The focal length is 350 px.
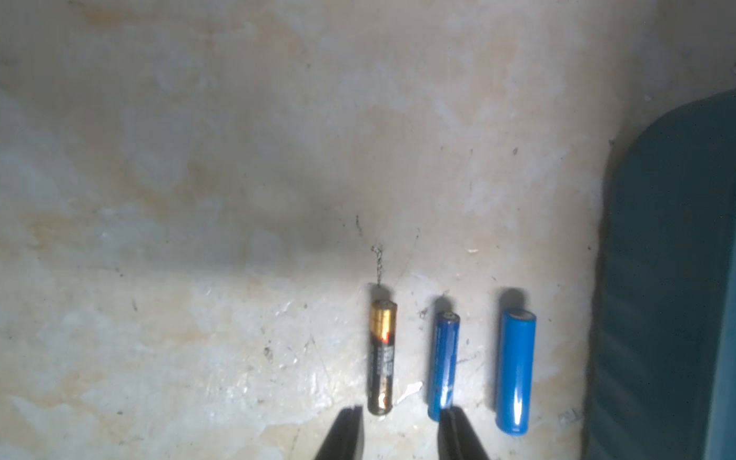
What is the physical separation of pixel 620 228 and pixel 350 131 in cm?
11.4

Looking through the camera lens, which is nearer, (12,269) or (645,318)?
(645,318)

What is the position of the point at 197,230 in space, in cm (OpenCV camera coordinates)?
(-6.3, 0.0, 14.2)

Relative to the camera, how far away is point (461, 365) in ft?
0.500

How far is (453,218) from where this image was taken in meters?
0.143

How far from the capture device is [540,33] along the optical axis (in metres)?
0.133

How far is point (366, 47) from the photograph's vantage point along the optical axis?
133 mm

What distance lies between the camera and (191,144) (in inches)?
5.41

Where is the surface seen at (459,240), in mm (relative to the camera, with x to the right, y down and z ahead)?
(39, 4, 144)

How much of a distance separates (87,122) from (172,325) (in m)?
0.074

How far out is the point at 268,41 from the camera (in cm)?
13.3

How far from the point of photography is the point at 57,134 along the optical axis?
0.448 feet

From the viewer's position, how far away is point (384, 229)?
14.3cm

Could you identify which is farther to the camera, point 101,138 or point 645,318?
point 101,138

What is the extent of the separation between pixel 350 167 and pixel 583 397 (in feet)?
0.480

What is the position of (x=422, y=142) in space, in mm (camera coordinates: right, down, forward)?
(22, -33, 138)

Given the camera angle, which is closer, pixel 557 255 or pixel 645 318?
pixel 645 318

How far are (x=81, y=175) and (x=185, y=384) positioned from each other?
0.081 meters

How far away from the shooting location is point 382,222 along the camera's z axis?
14.3cm

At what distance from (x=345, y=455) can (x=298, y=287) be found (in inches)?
2.94
